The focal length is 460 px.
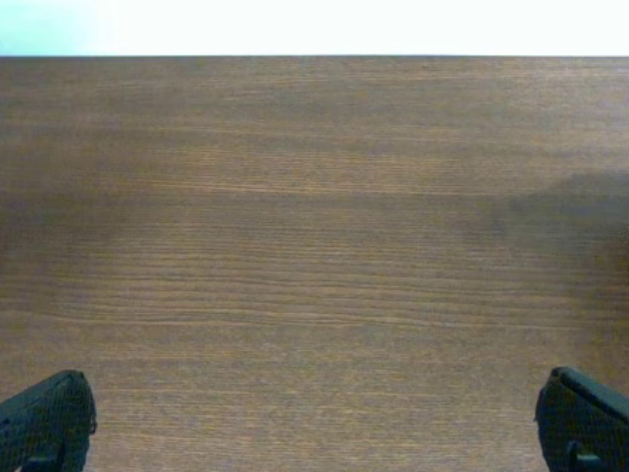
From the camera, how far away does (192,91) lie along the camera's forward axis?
0.420m

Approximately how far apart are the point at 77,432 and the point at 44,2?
1.407 feet

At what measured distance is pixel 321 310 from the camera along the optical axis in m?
0.325

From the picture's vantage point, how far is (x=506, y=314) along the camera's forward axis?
31.8 centimetres

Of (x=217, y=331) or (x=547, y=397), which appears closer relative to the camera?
(x=547, y=397)

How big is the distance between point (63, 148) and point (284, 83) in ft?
0.659

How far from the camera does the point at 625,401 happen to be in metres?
0.075

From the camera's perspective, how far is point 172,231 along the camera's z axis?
1.176ft

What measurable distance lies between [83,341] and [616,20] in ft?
1.650

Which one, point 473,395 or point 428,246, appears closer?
point 473,395

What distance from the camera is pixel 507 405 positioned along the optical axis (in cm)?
29.2

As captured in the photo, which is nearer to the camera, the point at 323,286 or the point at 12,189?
the point at 323,286

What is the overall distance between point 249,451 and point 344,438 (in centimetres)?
6.0

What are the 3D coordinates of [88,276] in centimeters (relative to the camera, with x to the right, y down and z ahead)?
(-16.8, 3.0, 34.5)

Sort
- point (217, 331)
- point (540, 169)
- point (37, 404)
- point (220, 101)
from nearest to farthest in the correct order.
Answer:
point (37, 404) → point (217, 331) → point (540, 169) → point (220, 101)

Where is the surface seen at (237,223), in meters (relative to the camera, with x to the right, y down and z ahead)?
(-0.059, -0.009, 0.358)

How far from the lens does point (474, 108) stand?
397 millimetres

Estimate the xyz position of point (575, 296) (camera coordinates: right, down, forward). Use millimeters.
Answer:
(185, 43, 321)

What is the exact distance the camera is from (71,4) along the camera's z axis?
0.397 metres

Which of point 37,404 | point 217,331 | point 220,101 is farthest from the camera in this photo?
point 220,101

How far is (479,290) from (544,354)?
0.059 meters

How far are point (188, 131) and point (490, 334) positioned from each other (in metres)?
0.292

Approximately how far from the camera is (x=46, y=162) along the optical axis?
1.287 feet
